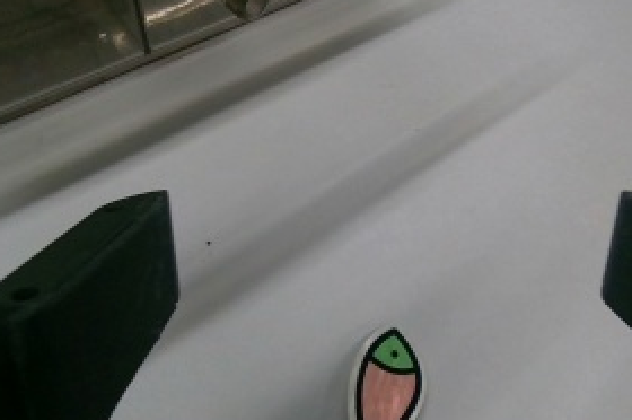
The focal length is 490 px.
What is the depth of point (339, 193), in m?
0.190
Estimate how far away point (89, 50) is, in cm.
10.7
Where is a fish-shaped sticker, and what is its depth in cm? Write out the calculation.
Location: (382, 396)
Edges: (349, 401), (416, 412)
Span in the image = sqrt((416 - 349)^2 + (412 - 401)^2) = 68 px
Real span: about 2.1 cm
Distance from the camera = focal length * real span / span in the image = 490 * 2.1 / 68 = 15.1 cm
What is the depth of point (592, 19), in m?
0.273
